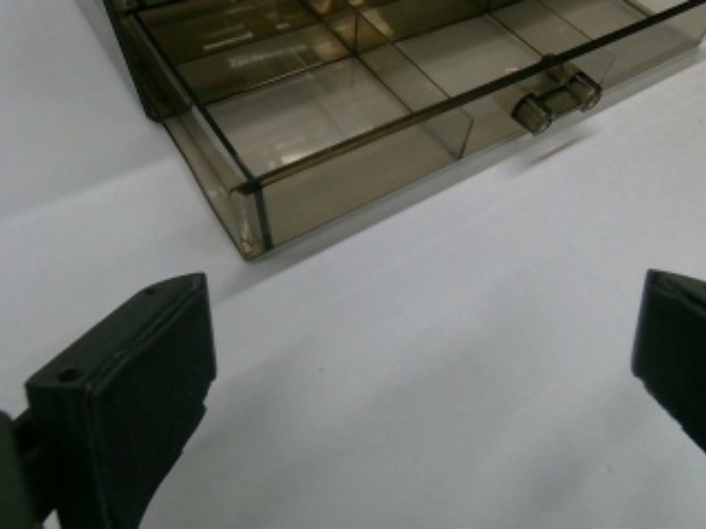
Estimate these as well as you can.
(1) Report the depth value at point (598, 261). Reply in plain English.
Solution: Relative to the camera, point (598, 261) sits at a depth of 14.5 centimeters.
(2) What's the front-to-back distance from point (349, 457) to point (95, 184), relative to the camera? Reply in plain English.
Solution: Point (95, 184) sits deeper in the scene than point (349, 457), by 4.3 centimeters.
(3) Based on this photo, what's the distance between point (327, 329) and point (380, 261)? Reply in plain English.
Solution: The distance separating point (327, 329) and point (380, 261) is roughly 2.7 centimeters.
